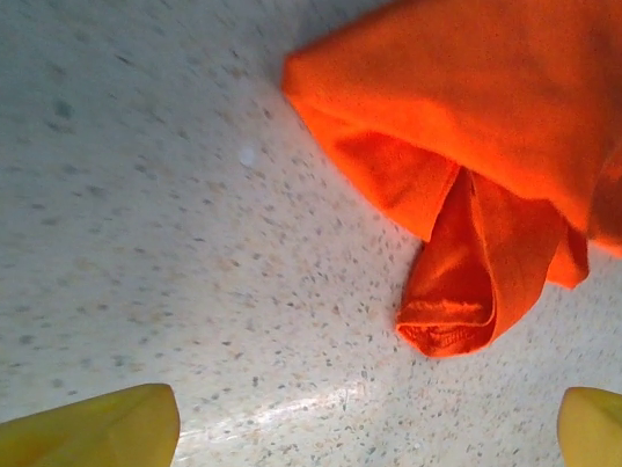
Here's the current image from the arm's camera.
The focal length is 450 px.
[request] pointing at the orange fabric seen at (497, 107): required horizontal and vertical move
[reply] 53 mm to the right and 39 mm up
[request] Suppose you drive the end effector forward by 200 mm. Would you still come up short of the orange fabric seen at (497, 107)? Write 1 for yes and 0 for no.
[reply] 0
